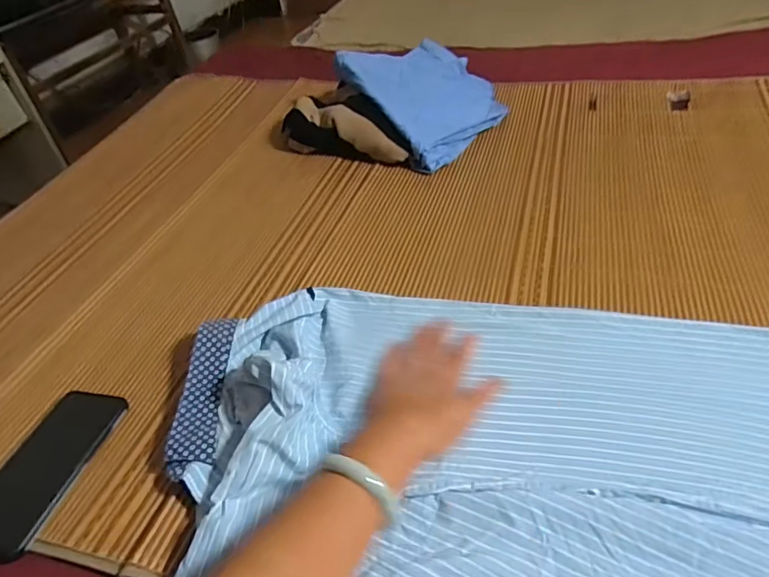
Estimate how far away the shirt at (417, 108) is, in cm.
93.7
